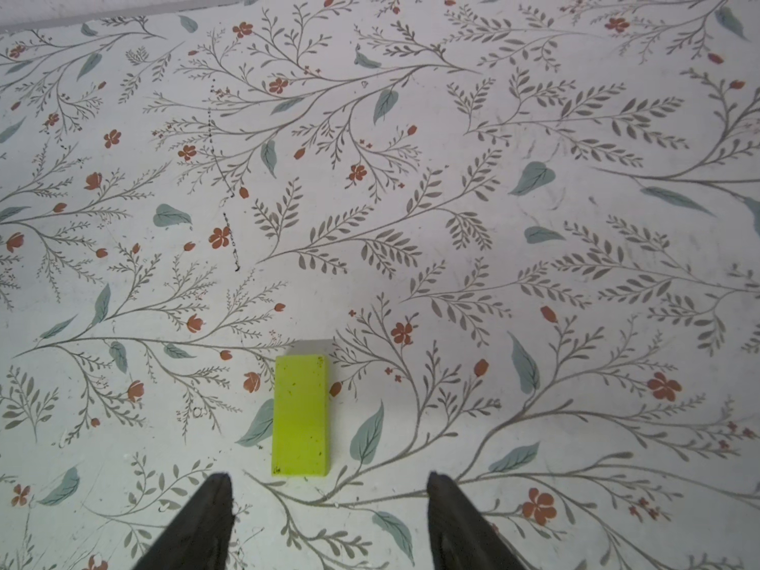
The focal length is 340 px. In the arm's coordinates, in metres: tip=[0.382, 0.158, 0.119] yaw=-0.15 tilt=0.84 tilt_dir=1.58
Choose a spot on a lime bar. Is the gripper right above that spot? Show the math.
Lime bar: pixel (301, 415)
Spot straight below the gripper: (358, 465)
Offset right in the image ≈ -0.029 m
Offset up in the image ≈ 0.024 m
Image right, in the arm's axes = (cos(yaw), sin(yaw)) = (cos(-0.15), sin(-0.15)) = (0.989, -0.149)
Image up, in the arm's axes = (-sin(yaw), cos(yaw)) = (0.149, 0.989)
Move = offset right × image right + offset up × image up = -0.029 × (0.989, -0.149) + 0.024 × (0.149, 0.989) = (-0.025, 0.028) m
Target = tip + move = (0.382, 0.158) + (-0.025, 0.028) = (0.357, 0.186) m
Length of the move = √((-0.025)² + 0.028²) = 0.038 m
Lined up (within 0.02 m)? 0.038 ≥ 0.02, so no
